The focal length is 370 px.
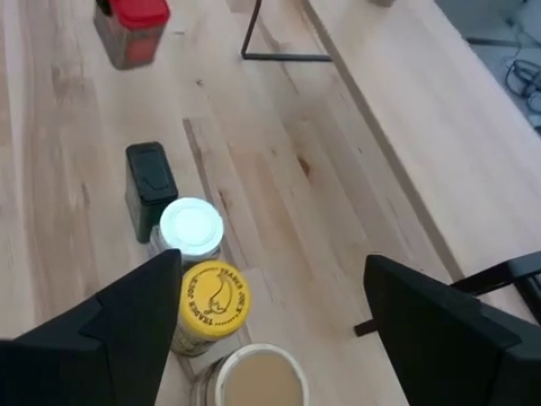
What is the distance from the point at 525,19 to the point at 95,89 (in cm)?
369.9

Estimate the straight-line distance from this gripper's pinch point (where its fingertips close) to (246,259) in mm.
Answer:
269

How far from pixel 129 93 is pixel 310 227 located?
0.880 ft

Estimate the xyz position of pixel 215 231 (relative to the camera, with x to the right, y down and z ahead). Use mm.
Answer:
(-39, 20, 257)

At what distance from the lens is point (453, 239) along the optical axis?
0.28 metres

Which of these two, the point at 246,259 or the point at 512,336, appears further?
the point at 246,259

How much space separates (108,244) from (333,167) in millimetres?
289

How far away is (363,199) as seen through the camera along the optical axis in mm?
473

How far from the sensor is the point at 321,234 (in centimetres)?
42.4

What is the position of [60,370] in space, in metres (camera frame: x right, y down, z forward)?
(-0.027, 0.021, 0.044)

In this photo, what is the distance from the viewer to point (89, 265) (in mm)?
316

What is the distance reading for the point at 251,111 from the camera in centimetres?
48.1

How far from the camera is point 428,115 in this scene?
1.138 feet

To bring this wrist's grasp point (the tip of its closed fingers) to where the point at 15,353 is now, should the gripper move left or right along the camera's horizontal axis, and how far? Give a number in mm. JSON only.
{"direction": "left", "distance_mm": 29}

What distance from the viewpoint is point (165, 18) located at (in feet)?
1.05

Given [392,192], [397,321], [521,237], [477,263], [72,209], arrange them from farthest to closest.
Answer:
[392,192], [72,209], [521,237], [477,263], [397,321]

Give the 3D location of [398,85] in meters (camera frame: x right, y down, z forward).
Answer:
(0.120, -0.111, 0.354)

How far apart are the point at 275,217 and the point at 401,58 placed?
20.9cm

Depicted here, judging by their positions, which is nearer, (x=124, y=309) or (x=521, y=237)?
(x=124, y=309)

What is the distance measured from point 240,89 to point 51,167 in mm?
259

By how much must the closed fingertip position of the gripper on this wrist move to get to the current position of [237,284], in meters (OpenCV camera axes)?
(-0.024, 0.035, 0.133)

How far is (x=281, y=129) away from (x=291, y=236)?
0.15 meters

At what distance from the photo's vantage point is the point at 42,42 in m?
0.42

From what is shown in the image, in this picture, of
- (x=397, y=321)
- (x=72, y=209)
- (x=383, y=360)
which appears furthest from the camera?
(x=383, y=360)

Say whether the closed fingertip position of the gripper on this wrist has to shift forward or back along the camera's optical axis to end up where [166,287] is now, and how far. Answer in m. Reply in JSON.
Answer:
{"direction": "back", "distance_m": 0.024}

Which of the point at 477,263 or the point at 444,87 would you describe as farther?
the point at 444,87

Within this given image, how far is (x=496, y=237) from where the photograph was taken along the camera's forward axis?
0.29 meters
